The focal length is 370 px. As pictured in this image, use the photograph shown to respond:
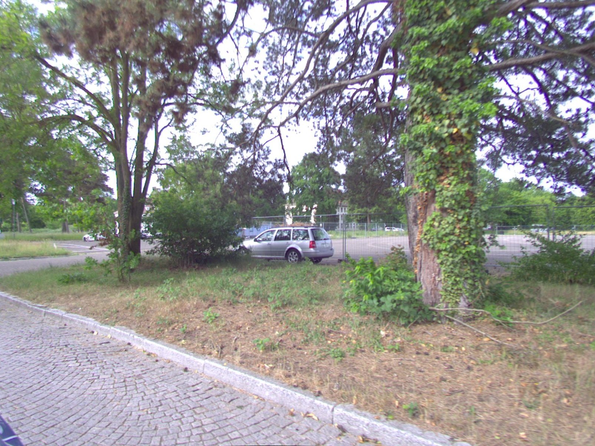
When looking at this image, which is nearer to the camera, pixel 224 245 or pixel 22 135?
pixel 22 135

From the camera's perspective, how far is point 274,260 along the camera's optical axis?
1438cm

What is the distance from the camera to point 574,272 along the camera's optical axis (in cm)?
898

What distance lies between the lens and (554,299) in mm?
5974

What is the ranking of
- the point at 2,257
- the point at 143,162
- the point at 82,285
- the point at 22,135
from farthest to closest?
the point at 2,257 > the point at 143,162 > the point at 22,135 > the point at 82,285

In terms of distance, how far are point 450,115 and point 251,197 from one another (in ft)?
29.5

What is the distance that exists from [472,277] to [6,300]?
920 cm

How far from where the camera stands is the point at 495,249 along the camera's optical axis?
453 cm

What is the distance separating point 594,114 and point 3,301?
1342cm

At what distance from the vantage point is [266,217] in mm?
11858

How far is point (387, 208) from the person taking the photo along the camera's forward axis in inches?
565

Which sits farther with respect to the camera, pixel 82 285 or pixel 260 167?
pixel 260 167

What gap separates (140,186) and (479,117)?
1047 centimetres

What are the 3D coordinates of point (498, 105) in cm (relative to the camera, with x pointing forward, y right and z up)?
(386, 201, 115)

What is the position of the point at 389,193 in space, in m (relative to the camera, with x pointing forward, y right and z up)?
(14.09, 3.39, 1.06)

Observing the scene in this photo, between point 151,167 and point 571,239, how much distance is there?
12431mm

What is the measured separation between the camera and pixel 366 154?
1392 cm

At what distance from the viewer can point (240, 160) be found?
1196 cm

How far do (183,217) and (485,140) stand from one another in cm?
848

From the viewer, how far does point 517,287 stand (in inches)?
202

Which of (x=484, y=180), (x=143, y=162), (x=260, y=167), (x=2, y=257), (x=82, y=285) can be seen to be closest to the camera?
(x=484, y=180)

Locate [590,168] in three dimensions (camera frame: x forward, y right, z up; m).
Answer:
(11.00, 8.22, 1.49)

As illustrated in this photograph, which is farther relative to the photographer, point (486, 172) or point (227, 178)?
point (227, 178)
